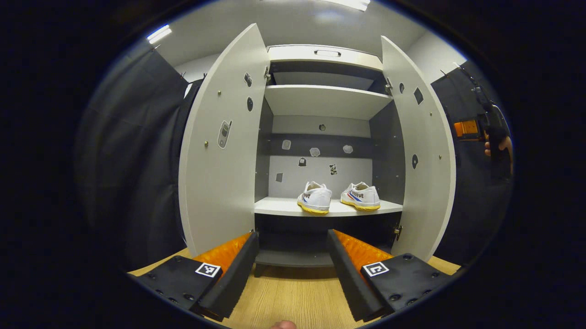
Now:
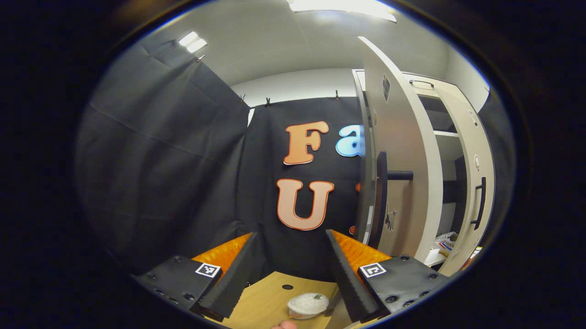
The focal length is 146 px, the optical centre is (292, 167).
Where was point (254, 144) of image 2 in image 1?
[186, 114]
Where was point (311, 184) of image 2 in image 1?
hidden
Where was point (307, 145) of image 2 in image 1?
hidden
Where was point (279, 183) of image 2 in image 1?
hidden
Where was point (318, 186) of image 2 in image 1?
hidden
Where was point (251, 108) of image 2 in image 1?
[189, 83]
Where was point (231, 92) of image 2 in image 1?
[174, 71]
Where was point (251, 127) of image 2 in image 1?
[186, 99]
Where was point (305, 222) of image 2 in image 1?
hidden
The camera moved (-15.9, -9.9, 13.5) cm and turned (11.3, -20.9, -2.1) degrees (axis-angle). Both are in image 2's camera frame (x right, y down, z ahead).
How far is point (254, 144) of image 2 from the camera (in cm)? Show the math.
Match in image 1: (186, 114)
Lens distortion: too large to triangulate
Estimated depth ≈ 99.0 cm
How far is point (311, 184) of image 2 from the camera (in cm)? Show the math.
Match in image 1: hidden, so can't triangulate
Estimated depth ≈ 82.9 cm
